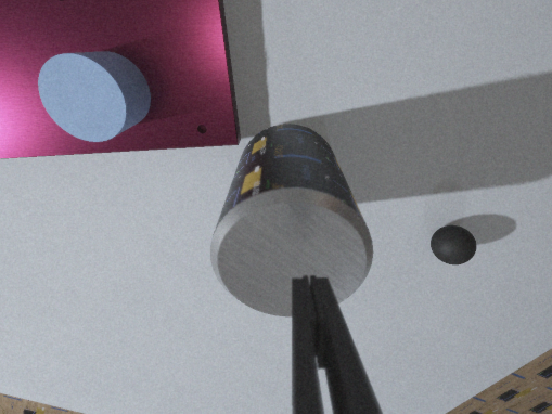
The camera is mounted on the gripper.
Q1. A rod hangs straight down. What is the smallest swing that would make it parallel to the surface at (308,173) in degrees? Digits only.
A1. 0

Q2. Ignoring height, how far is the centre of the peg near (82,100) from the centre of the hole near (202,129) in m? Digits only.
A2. 0.058

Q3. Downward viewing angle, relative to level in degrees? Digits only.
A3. 60

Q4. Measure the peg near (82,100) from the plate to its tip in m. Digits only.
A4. 0.034

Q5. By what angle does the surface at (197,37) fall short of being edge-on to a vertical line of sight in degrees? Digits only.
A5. 90

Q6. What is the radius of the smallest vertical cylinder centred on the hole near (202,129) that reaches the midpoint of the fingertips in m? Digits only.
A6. 0.069

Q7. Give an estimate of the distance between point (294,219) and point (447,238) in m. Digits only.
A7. 0.169

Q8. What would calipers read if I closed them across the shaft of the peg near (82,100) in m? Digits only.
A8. 0.045

